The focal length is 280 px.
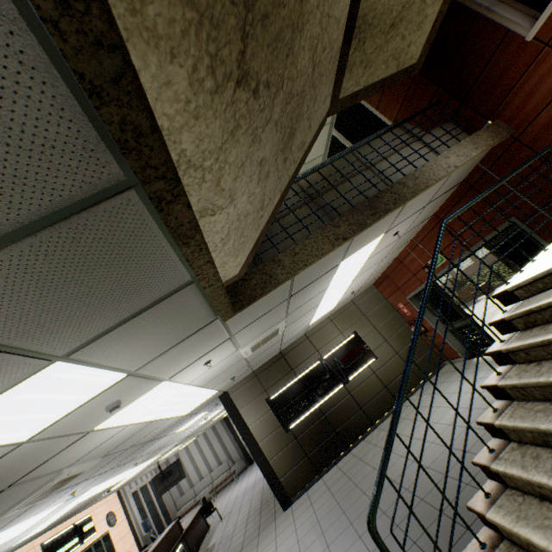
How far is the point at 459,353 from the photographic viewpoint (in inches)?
305

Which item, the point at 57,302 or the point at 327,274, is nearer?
the point at 57,302

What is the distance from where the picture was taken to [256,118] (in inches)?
75.2

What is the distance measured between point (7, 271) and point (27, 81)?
0.75 metres

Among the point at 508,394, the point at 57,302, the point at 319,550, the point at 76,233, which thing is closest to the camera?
the point at 76,233

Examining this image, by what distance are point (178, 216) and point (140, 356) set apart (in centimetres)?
176

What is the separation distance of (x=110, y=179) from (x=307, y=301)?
4376mm

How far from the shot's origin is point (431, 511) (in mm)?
3609

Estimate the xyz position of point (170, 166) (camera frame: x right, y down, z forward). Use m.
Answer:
(-0.41, -0.42, 1.07)

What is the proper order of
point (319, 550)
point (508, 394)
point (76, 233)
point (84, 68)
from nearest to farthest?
point (84, 68)
point (76, 233)
point (508, 394)
point (319, 550)

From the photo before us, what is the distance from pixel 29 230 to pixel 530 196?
6.06 meters

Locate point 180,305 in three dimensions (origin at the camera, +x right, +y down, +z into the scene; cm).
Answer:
(-77, 24, 222)

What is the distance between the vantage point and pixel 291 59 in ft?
6.85

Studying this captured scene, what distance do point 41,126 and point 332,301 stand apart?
670 centimetres

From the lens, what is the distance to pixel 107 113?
81cm

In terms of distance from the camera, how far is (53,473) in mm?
3846

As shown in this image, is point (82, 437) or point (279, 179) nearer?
point (279, 179)

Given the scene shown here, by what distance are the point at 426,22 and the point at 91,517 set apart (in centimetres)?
1716

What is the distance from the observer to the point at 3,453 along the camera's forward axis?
93.0 inches

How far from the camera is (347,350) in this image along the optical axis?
28.4 ft

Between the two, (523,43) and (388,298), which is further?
(388,298)

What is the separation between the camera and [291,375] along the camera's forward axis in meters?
8.38

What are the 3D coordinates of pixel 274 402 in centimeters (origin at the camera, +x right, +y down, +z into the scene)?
(-4, 367, 802)
